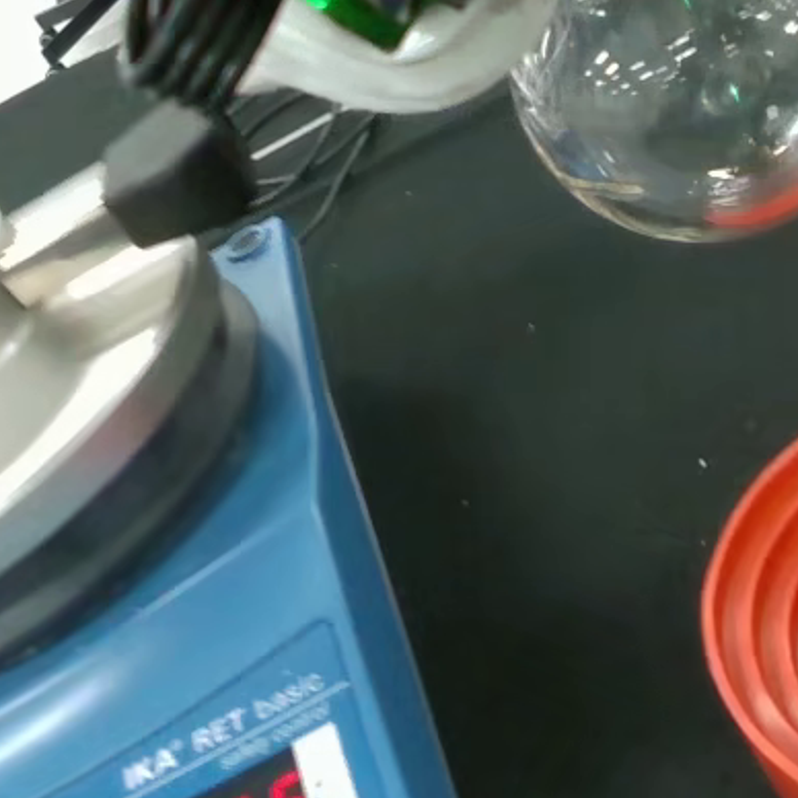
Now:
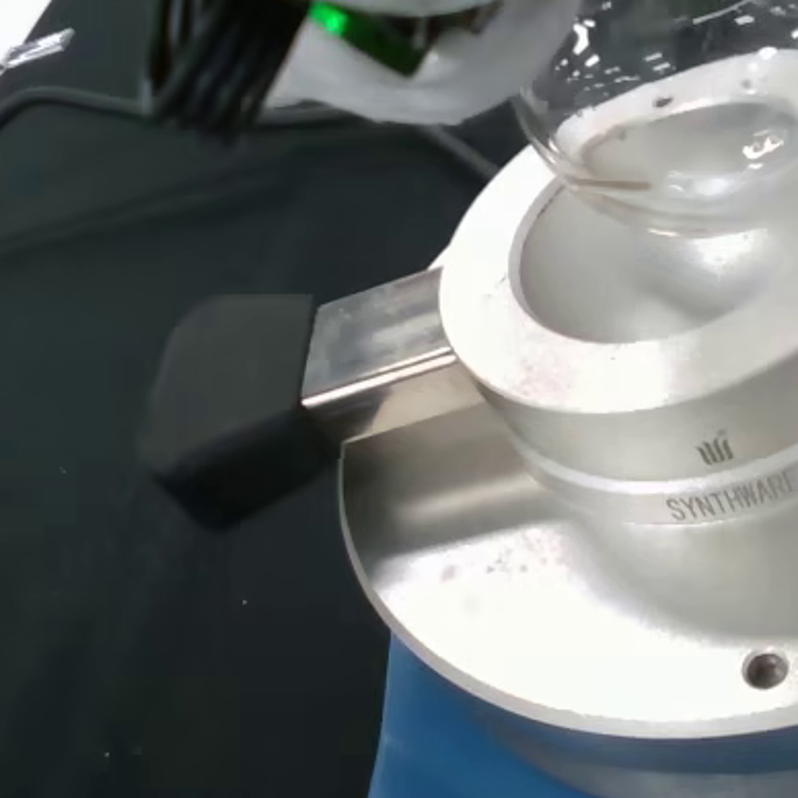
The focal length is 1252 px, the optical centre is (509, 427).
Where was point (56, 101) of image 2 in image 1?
out of view
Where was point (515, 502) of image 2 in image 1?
out of view
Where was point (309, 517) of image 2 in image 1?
out of view
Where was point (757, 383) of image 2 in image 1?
out of view
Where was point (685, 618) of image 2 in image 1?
out of view
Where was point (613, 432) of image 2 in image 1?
out of view
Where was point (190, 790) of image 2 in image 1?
out of view
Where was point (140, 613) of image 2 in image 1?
out of view
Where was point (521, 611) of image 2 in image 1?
out of view
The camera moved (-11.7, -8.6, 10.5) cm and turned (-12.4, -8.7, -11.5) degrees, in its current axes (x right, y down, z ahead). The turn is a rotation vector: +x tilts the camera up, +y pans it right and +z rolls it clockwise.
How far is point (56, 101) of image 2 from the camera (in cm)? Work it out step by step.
In image 1: out of view, so can't triangulate
Estimated depth ≈ 63.5 cm
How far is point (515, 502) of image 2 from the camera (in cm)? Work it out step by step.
In image 1: out of view, so can't triangulate
Estimated depth ≈ 20.7 cm
